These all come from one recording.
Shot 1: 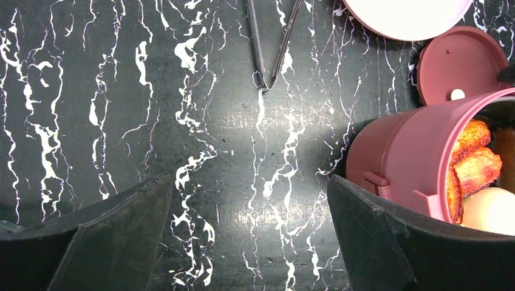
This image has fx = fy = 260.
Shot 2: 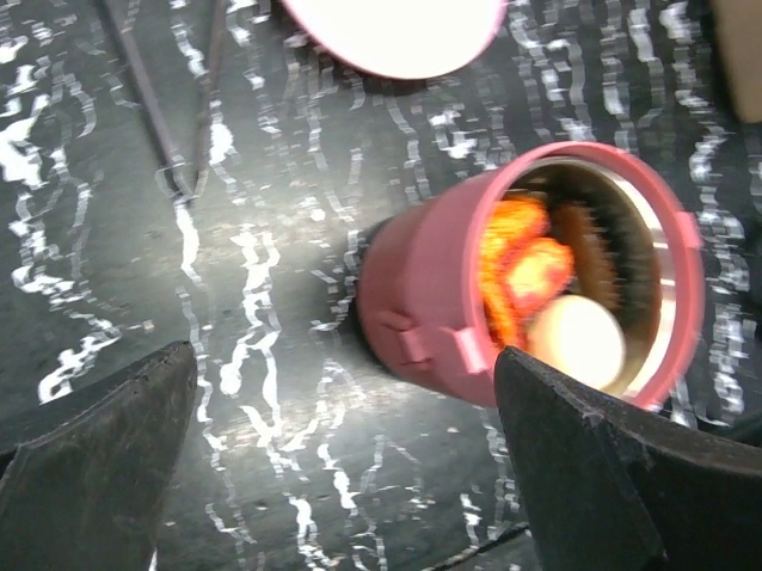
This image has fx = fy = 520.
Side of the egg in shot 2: right.
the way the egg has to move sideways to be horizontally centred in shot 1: left.
